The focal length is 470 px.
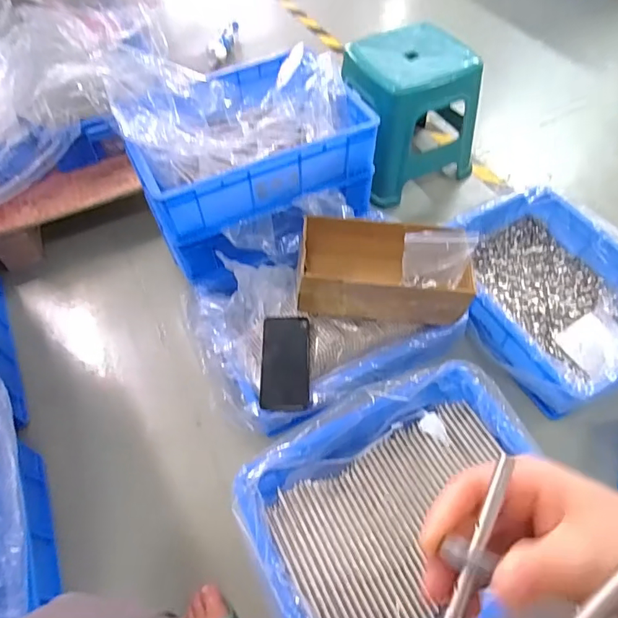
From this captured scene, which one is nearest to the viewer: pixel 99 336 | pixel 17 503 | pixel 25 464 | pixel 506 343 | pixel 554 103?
pixel 17 503

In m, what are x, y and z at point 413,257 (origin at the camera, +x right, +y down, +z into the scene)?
(0.162, -0.080, 0.728)

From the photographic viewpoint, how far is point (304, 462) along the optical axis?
2.355 feet

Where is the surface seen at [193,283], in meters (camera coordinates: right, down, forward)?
(-0.217, -0.048, 0.879)

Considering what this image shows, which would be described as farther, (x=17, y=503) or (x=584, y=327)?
(x=584, y=327)

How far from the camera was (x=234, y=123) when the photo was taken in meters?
0.868

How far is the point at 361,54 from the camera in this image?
1026 mm

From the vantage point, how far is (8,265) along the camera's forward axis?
1034mm

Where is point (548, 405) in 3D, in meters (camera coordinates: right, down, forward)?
(0.413, 0.166, 0.808)

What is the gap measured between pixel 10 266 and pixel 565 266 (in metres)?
1.197

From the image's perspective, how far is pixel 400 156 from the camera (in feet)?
3.450

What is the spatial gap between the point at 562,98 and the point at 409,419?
1109mm

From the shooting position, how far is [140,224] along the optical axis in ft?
3.758

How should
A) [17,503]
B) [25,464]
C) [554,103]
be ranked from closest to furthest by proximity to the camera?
[17,503]
[25,464]
[554,103]

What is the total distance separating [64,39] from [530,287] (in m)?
1.095

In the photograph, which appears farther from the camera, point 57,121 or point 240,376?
point 57,121

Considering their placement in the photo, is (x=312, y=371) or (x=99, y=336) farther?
(x=99, y=336)

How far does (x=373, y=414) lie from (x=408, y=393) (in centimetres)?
6.3

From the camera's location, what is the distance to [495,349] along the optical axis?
2.867 feet

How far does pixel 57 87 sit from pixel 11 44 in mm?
103

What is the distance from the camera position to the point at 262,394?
73.4 cm

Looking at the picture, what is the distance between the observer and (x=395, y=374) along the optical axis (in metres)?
0.791

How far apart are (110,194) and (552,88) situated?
1225 millimetres
